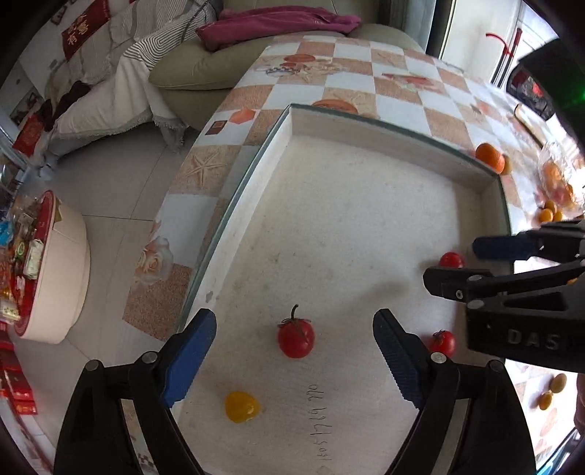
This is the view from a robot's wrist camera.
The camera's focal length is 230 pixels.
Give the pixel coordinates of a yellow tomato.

[241, 406]

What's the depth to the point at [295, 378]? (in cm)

12.6 cm

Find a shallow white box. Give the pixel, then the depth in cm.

[384, 139], 17.1 cm

